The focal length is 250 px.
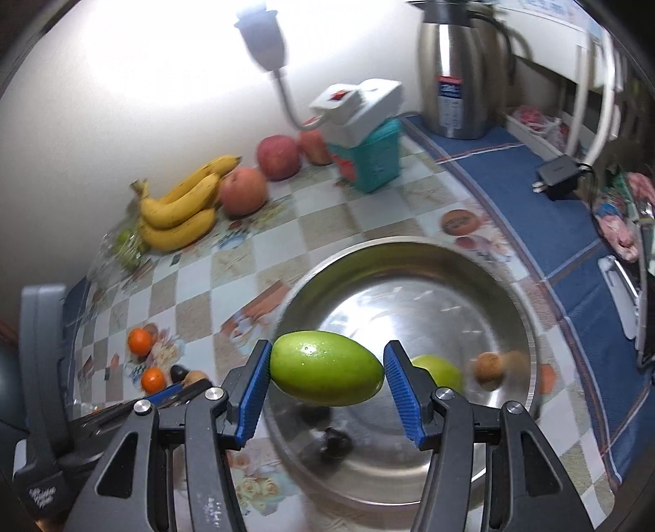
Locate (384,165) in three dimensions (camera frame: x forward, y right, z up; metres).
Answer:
(0.285, 0.072, 0.145)

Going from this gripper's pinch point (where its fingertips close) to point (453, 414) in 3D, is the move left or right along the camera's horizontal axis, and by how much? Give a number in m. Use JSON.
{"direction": "right", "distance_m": 0.038}

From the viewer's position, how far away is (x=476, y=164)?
296 mm

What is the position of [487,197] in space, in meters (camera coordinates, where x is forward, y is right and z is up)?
(0.263, 0.208, 0.109)

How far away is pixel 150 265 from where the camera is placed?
377 millimetres

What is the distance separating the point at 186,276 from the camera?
1.060 feet

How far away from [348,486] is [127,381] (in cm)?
33.9

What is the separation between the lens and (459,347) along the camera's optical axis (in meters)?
0.194

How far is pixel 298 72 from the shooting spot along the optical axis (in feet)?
1.022

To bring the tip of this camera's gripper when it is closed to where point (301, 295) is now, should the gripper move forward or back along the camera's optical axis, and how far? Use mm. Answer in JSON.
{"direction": "forward", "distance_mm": 99}

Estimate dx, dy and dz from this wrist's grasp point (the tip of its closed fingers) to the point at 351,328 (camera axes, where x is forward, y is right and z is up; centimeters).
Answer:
(10.1, 2.2, -0.8)

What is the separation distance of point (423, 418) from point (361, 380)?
4.0cm

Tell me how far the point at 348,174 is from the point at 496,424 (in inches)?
12.38

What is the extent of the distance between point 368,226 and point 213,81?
0.358m

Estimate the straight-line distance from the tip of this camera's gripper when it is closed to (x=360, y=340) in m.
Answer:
0.100

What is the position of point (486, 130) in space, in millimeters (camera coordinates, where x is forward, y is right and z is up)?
(329, 293, 276)

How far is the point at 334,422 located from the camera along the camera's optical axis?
190mm

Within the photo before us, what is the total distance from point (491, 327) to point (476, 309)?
2.2 cm

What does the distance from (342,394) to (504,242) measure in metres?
0.248

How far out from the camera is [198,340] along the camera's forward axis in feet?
0.875

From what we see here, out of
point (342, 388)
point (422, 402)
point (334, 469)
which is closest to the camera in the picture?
point (422, 402)

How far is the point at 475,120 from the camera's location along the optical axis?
30.3cm

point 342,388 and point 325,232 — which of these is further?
point 325,232

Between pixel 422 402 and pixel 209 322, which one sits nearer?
pixel 422 402

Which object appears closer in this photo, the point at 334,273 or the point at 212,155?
the point at 334,273

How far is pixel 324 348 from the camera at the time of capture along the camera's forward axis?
10.5 centimetres

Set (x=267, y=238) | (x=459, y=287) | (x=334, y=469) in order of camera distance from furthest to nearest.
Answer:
(x=267, y=238)
(x=459, y=287)
(x=334, y=469)
